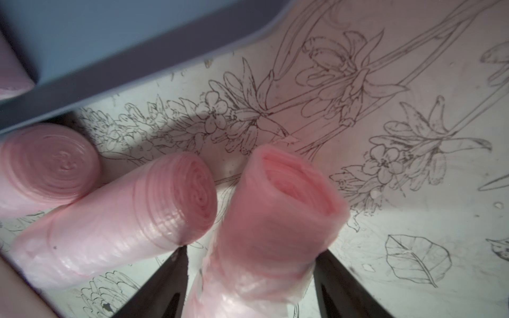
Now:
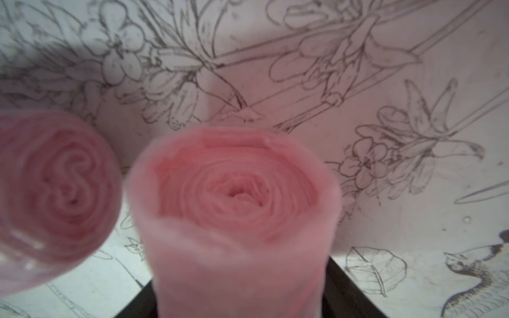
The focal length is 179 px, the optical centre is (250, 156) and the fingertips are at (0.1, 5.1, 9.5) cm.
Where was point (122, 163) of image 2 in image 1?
[214, 178]
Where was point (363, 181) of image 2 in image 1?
[384, 177]
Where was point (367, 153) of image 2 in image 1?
[383, 156]
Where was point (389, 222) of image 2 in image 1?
[417, 210]
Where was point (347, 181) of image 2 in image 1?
[371, 178]
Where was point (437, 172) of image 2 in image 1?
[450, 165]
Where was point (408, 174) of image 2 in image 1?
[423, 169]
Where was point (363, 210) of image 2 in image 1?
[390, 201]
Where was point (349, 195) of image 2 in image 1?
[375, 190]
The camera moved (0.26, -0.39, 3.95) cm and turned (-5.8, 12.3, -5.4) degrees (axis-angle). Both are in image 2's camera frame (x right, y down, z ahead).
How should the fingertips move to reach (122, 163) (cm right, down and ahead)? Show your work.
Match in image 1: (214, 178)
Lens distortion: small
With the camera's turn undone = (214, 178) rotated by (5.8, -12.3, 5.4) degrees = (171, 155)
Shift in x = 171 - 122 = 49 px
Pixels from centre = 171 - 250 = -79 px
Depth = (focal length · move right - pixels from centre · move ahead) / shift = (179 · 0.26 - (-79) · 3.95) / 49 = (46.54 - (-312.05)) / 49 = 358.59 / 49 = 7.3 cm
Right of the camera = (x - centre x) · depth / focal length = (122 - 250) · 7.3 / 179 = -5.2 cm
Down from the camera = (y - centre y) · depth / focal length = (163 - 156) · 7.3 / 179 = 0.3 cm
Offset = (right, down, depth) - fingertips = (-5.2, 0.3, 7.3) - (0.1, 5.1, 9.5) = (-5.3, -4.8, -2.2) cm
Between the fingers? no
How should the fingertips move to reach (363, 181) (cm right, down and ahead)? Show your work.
Match in image 1: (384, 177)
Lens distortion: small
With the camera's turn undone = (384, 177) rotated by (5.8, -12.3, 5.4) degrees = (329, 167)
Shift in x = 329 - 363 = -34 px
Pixels from centre = 329 - 250 = 79 px
Depth = (focal length · move right - pixels from centre · move ahead) / shift = (179 · 0.26 - 79 · 3.95) / (-34) = (46.54 - 312.05) / (-34) = -265.51 / (-34) = 7.8 cm
Right of the camera = (x - centre x) · depth / focal length = (363 - 250) · 7.8 / 179 = 4.9 cm
Down from the camera = (y - centre y) · depth / focal length = (181 - 156) · 7.8 / 179 = 1.1 cm
Offset = (right, down, depth) - fingertips = (4.9, 1.1, 7.8) - (0.1, 5.1, 9.5) = (4.8, -4.0, -1.7) cm
Between the fingers? no
